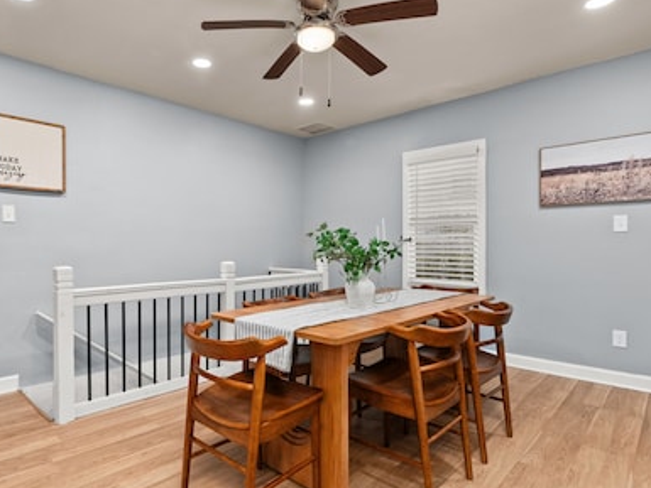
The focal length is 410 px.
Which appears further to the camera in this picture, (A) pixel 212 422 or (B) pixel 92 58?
(B) pixel 92 58

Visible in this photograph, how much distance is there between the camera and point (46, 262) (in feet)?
10.5

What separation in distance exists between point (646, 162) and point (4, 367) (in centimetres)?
533

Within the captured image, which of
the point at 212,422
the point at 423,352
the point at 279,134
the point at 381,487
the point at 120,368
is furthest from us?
the point at 279,134

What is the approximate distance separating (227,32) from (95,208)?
1943mm

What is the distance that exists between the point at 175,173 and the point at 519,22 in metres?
3.18

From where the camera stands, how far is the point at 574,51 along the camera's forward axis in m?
3.67

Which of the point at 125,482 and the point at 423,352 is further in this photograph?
the point at 423,352

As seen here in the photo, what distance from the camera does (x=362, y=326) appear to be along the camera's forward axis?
206 centimetres

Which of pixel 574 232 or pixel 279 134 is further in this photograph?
pixel 279 134

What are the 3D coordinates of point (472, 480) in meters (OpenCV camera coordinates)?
(0.70, 1.19, 2.20)

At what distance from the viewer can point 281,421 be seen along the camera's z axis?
1.67 m

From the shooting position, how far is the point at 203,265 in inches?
178

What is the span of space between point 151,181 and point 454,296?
2.99 metres

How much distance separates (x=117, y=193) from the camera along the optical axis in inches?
146

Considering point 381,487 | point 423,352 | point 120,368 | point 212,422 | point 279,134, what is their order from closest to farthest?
point 212,422
point 381,487
point 423,352
point 120,368
point 279,134

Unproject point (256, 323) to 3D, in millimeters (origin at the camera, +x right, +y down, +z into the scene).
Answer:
(-372, 407, 2062)

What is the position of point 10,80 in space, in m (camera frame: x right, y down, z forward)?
(-2.56, -1.33, 2.98)

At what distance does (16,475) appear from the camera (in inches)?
73.0

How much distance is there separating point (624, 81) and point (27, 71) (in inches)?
192

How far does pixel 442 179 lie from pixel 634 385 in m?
2.39

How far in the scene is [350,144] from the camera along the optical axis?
5449mm

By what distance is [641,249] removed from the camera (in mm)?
3768
